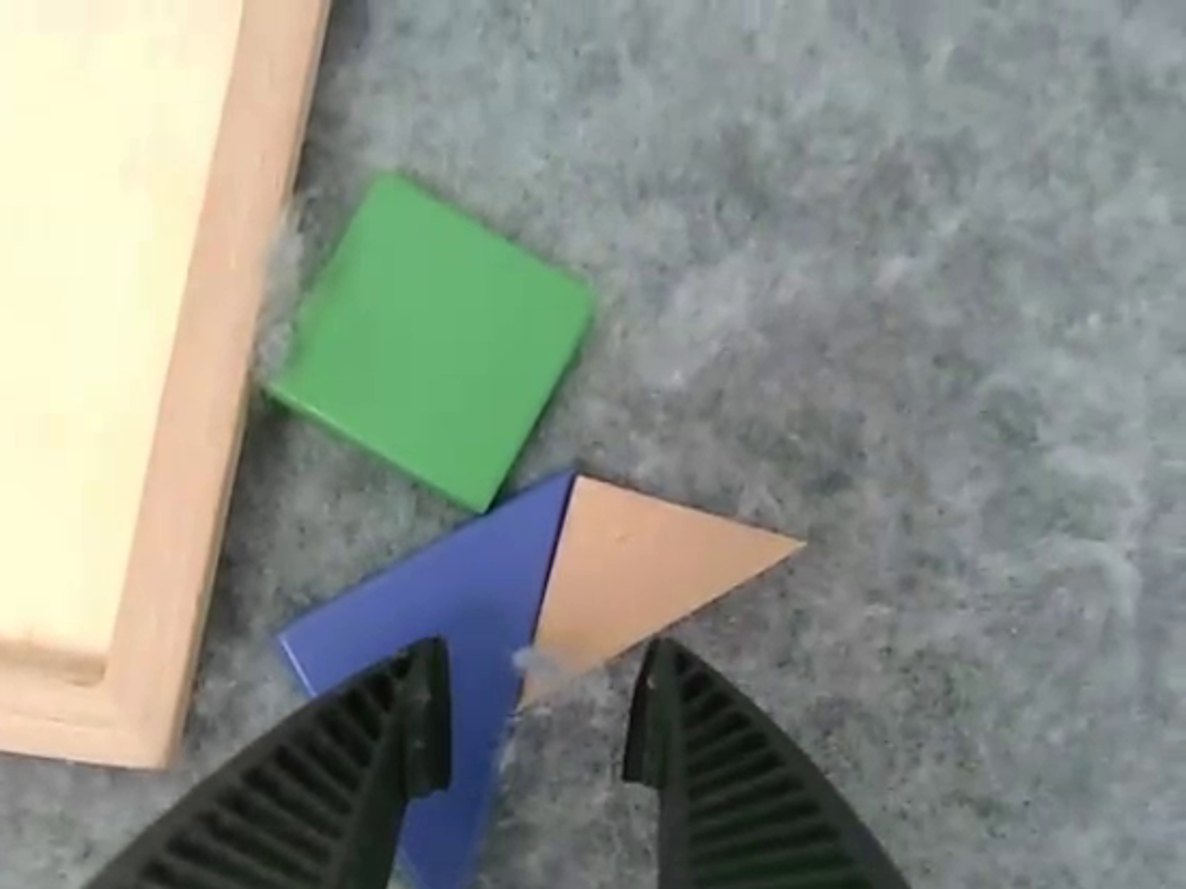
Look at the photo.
Q: I'd like to know the width of the green square. Report lengths in cm. Just the number.
A: 3.6
Q: Along the viewing direction, how far away is the tan triangle @ (642, 560), in cm? Just the number.
A: 13.9
